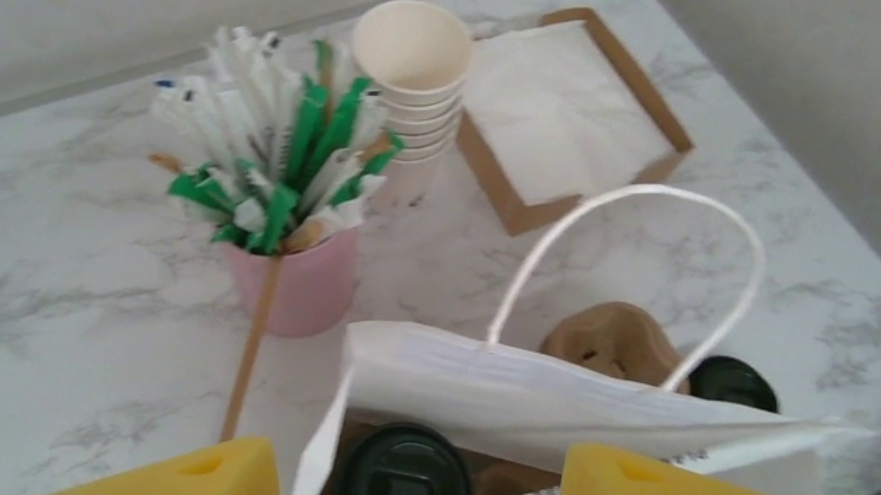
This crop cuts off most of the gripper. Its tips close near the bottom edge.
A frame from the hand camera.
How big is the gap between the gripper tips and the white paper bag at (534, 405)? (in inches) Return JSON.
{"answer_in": 8.1}
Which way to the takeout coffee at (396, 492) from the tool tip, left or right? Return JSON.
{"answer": "left"}
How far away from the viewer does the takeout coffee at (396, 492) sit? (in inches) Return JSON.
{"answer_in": 13.3}
